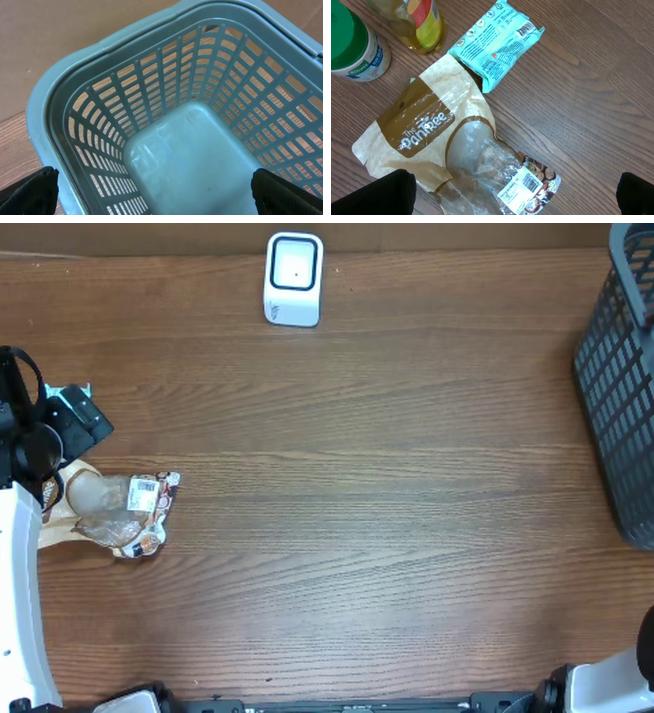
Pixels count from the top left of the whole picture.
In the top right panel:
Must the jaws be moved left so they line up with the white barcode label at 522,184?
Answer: no
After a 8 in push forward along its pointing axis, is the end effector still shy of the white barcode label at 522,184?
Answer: no
